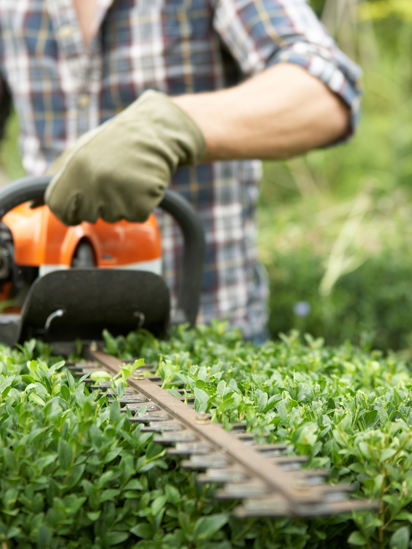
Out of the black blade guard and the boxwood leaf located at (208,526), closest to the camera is the boxwood leaf.
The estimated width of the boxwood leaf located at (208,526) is 13 mm.
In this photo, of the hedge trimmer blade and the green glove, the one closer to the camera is the hedge trimmer blade.
